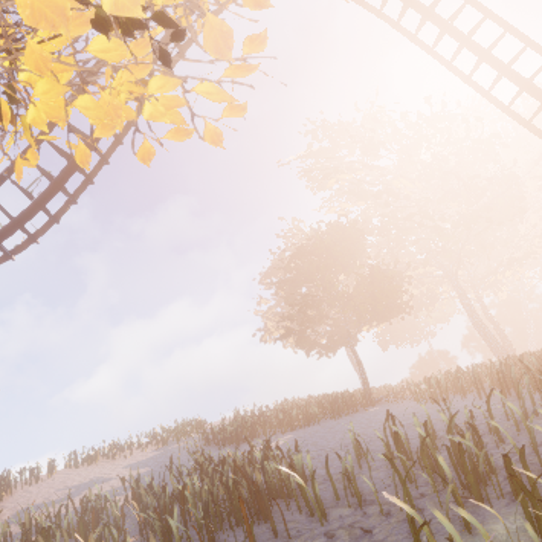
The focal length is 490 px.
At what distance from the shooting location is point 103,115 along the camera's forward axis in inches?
194

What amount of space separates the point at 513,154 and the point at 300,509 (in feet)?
187

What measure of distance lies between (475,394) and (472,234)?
24.0 meters

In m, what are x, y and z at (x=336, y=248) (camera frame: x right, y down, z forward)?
(4.24, -1.57, 31.84)

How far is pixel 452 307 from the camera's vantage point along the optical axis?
3012 inches

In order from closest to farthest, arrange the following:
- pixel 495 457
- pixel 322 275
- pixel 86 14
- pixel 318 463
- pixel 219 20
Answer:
1. pixel 86 14
2. pixel 219 20
3. pixel 495 457
4. pixel 318 463
5. pixel 322 275

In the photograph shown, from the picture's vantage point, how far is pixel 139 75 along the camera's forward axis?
16.2 feet

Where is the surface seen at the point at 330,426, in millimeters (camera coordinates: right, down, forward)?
(2679, 7013, 22520)

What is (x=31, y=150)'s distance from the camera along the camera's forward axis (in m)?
5.18

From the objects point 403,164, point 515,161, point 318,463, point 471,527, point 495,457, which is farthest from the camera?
point 403,164

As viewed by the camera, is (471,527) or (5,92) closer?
(5,92)

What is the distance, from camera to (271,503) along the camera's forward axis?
998cm

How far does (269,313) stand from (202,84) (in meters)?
44.2

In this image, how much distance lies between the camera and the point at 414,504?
7266mm

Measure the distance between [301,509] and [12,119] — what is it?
8162 mm

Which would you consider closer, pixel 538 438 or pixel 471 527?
pixel 471 527

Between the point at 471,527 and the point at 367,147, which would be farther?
the point at 367,147

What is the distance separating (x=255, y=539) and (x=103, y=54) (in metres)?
7.76

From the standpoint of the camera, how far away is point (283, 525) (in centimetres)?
869

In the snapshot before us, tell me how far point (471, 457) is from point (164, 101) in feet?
21.0

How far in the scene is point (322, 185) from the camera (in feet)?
157

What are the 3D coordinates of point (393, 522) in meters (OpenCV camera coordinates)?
(1.76, 3.63, 7.25)

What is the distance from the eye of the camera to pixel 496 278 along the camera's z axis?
51.5 metres
